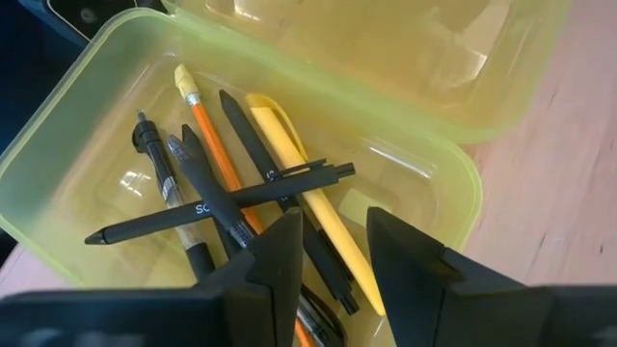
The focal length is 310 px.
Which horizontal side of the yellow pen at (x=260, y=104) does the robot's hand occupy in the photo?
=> Right.
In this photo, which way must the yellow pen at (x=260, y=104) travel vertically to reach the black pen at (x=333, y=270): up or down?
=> Down.
